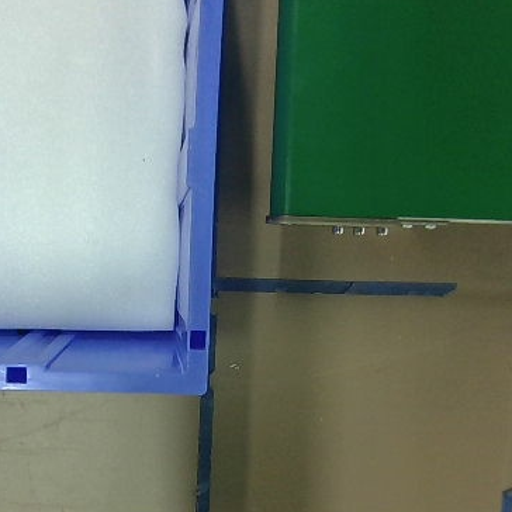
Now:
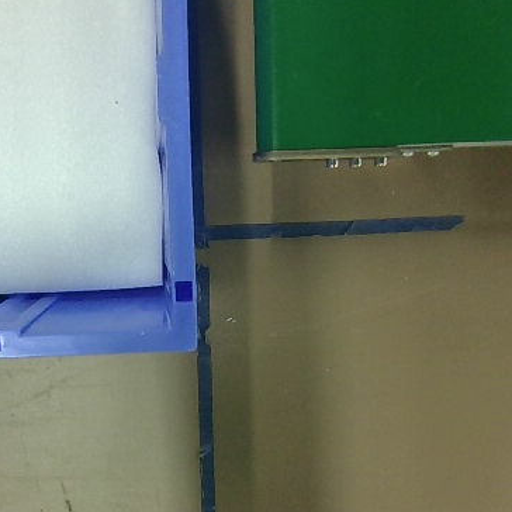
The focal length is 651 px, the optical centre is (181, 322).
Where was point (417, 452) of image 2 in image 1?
[402, 503]
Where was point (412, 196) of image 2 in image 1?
[409, 262]
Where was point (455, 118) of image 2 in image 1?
[451, 198]
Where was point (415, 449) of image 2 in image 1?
[401, 500]
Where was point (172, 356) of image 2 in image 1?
[179, 398]
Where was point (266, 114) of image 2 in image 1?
[280, 182]
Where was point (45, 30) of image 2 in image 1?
[84, 92]
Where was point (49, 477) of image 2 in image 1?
[52, 505]
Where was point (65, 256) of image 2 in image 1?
[85, 298]
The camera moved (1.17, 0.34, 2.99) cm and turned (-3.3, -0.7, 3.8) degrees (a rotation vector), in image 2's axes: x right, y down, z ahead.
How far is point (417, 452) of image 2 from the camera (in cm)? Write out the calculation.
Same point in image 1: (402, 503)
Lens distortion: small
Without the rotation = (402, 503) rotated by (3.3, 0.7, -3.8) degrees = (418, 449)
Shift in y = 449 - 452 = -3 px, too small to triangulate
Depth by eye: about 47.8 cm
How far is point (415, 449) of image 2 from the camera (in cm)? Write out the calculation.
Same point in image 1: (401, 500)
Lens distortion: small
Without the rotation = (401, 500) rotated by (3.3, 0.7, -3.8) degrees = (417, 446)
Shift in y = 446 - 449 = -3 px, too small to triangulate
Depth by eye: about 47.8 cm
